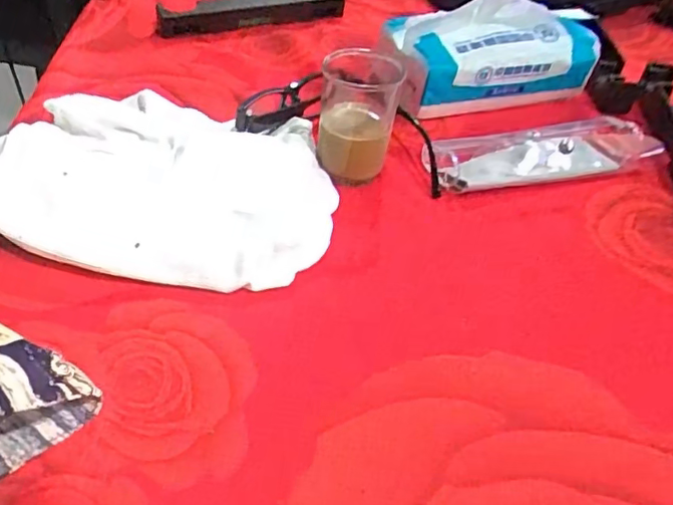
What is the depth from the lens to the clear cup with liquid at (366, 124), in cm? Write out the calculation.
Opposite edges: (368, 49), (337, 182)
Physical span across the line of sight ≈ 9.5 cm
Span in the image = √((368 − 337)² + (182 − 49)²) = 137 px
Focal length ≈ 580 px
Depth = focal length × physical span ÷ span in the image = 580 × 9.5 ÷ 137 = 40.2 cm
